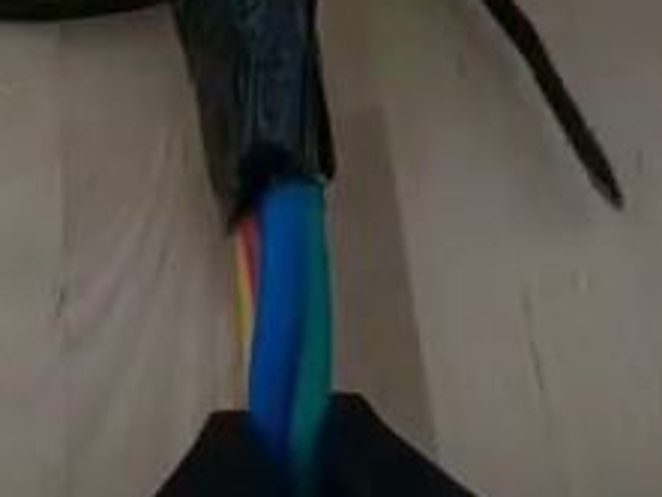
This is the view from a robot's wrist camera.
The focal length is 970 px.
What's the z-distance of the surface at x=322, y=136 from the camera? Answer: Somewhere near 109 millimeters.
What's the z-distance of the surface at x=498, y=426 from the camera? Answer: Somewhere near 107 millimeters.
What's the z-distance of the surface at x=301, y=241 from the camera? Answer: Somewhere near 104 millimeters.
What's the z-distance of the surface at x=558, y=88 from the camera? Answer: Somewhere near 119 millimeters.
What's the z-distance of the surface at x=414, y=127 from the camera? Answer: Somewhere near 118 millimeters.
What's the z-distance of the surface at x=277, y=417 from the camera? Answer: Somewhere near 97 millimeters.
